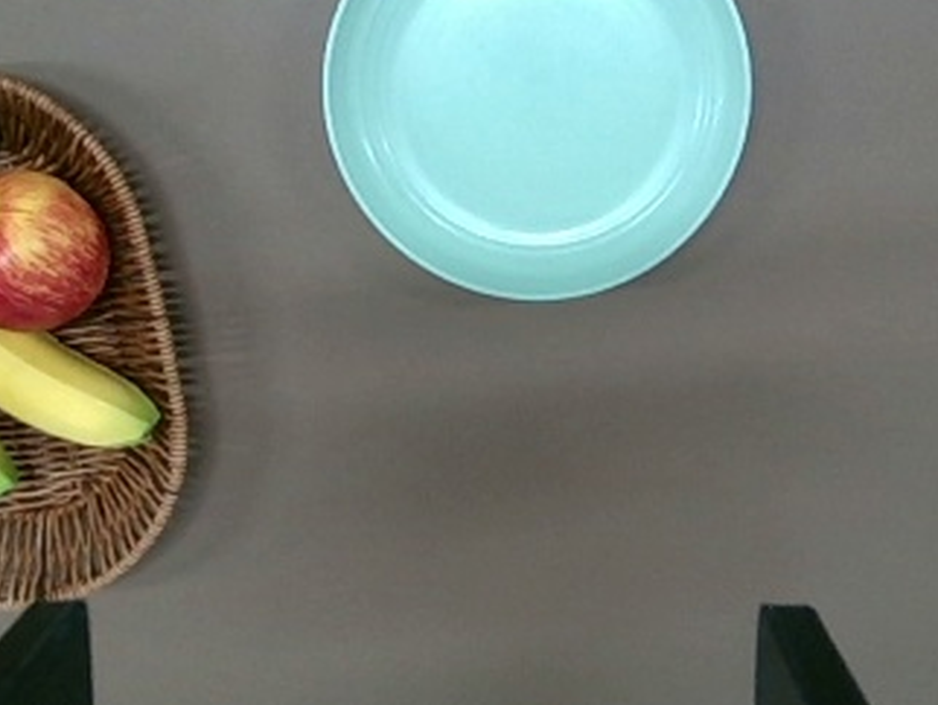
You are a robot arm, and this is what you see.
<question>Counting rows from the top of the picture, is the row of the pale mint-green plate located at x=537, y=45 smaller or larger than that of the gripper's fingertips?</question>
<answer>smaller</answer>
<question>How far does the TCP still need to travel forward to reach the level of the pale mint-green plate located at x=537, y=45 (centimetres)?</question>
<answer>38.4 cm</answer>
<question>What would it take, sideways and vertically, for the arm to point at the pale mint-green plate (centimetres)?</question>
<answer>2.8 cm right, 10.4 cm up</answer>
